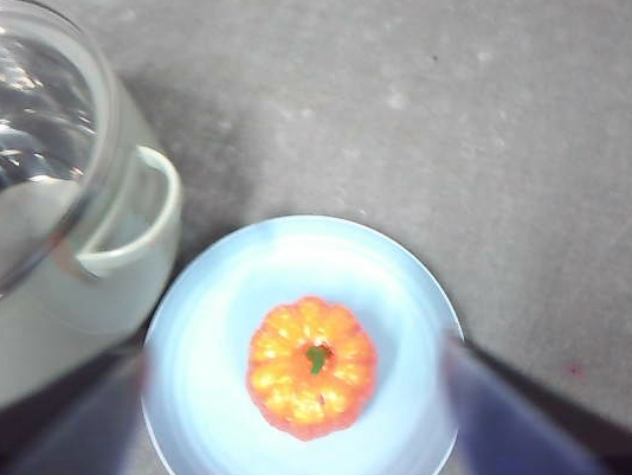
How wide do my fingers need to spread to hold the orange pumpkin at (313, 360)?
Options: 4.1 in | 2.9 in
2.9 in
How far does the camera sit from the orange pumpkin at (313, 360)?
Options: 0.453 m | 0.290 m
0.290 m
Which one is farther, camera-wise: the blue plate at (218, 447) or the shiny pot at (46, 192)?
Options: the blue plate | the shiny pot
the shiny pot
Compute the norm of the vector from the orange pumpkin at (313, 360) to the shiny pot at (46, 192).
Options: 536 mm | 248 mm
248 mm
